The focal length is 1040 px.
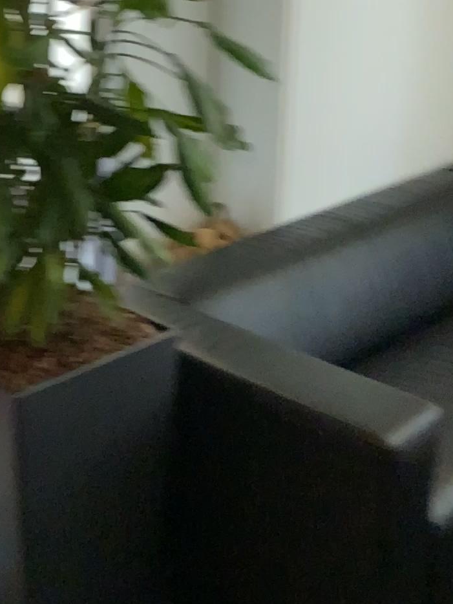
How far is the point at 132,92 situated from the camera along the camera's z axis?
1599 mm

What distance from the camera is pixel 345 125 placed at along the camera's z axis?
2.98 metres

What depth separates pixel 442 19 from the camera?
10.6 ft

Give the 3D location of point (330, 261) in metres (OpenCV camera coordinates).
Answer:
(0.27, -0.10, 2.67)

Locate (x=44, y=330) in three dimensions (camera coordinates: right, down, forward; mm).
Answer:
(-333, 51, 1892)

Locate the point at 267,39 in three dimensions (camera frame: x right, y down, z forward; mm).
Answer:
(111, -698, 2718)

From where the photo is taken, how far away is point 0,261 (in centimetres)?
171

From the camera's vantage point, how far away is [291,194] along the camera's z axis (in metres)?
2.90

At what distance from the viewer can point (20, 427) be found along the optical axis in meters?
1.82

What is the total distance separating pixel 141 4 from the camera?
161 cm

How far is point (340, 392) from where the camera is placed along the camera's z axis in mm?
2020

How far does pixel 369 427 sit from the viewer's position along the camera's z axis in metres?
1.92

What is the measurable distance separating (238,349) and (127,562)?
0.48 metres
